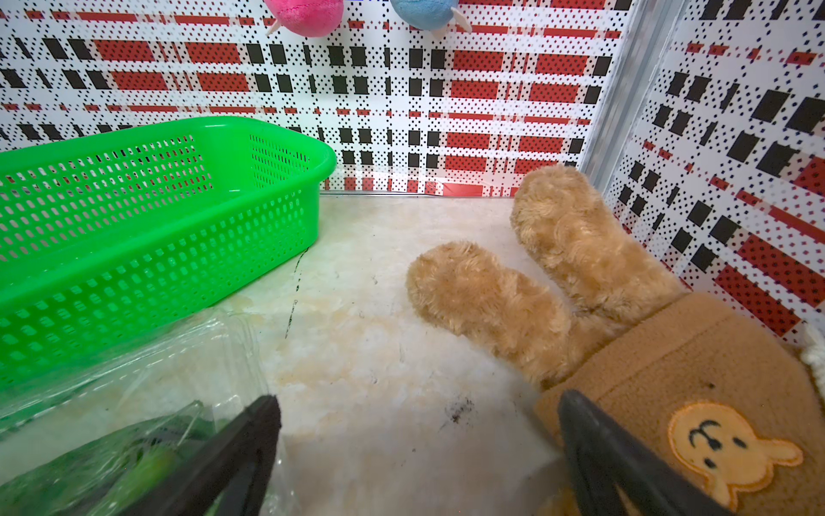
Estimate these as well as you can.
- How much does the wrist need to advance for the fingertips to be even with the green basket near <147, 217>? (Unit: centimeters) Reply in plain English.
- Looking down the gripper's axis, the fingertips are behind the green basket near <147, 217> by 28.5 cm.
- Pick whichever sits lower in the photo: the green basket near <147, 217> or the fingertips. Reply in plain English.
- The fingertips are lower in the photo.
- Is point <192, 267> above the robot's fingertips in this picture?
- Yes.
